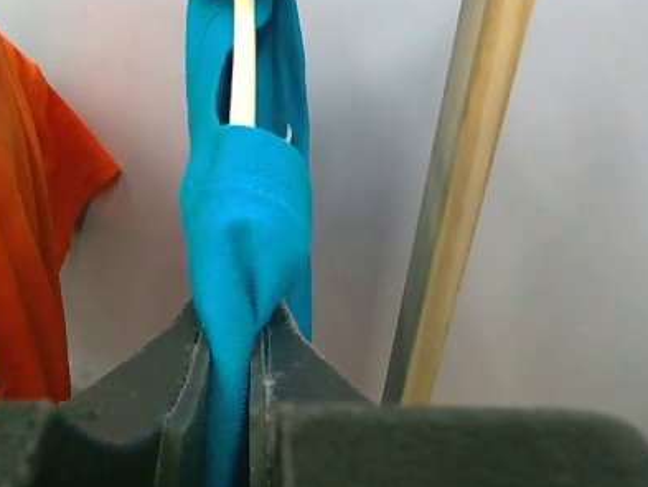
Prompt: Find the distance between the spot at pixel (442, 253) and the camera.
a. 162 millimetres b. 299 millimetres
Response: b.

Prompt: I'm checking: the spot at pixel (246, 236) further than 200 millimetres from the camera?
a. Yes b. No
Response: b.

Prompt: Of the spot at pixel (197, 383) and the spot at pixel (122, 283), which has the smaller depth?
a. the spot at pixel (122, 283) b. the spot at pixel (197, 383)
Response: b.

